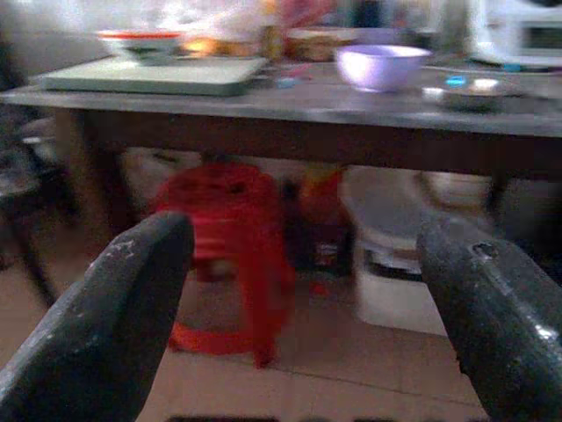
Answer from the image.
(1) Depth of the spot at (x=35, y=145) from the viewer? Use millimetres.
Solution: About 1010 mm.
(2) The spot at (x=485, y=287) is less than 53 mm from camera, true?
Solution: Nope.
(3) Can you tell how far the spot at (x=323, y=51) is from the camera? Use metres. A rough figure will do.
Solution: About 0.85 m.
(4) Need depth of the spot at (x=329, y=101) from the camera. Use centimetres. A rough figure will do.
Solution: About 55 cm.
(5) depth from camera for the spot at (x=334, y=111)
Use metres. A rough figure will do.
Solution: About 0.51 m.
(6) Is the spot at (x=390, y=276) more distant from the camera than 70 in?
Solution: Nope.
